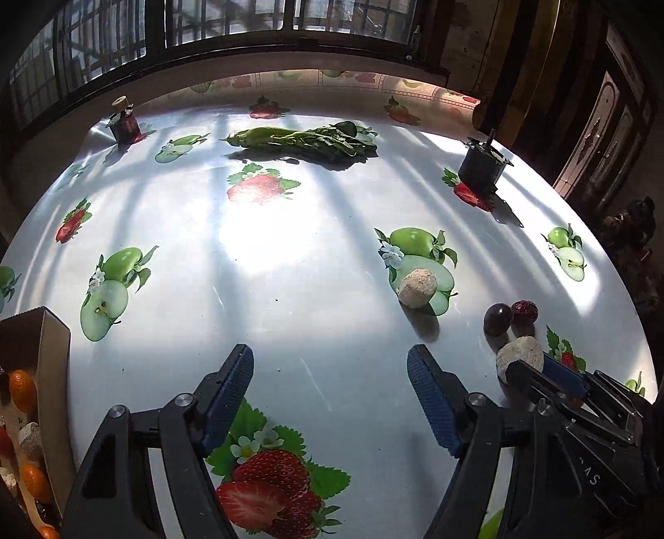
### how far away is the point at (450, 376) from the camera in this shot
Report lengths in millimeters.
The point at (450, 376) lies at roughly 85 mm from the camera.

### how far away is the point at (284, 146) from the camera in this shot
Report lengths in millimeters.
The point at (284, 146) lies at roughly 287 mm from the camera.

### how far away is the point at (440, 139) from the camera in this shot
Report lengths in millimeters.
The point at (440, 139) lies at roughly 395 mm from the camera.

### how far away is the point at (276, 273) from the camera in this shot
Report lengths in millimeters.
The point at (276, 273) lies at roughly 181 mm from the camera.

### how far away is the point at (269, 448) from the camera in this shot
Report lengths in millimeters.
The point at (269, 448) lies at roughly 114 mm from the camera.

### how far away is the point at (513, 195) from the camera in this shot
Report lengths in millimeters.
The point at (513, 195) lies at roughly 311 mm from the camera.

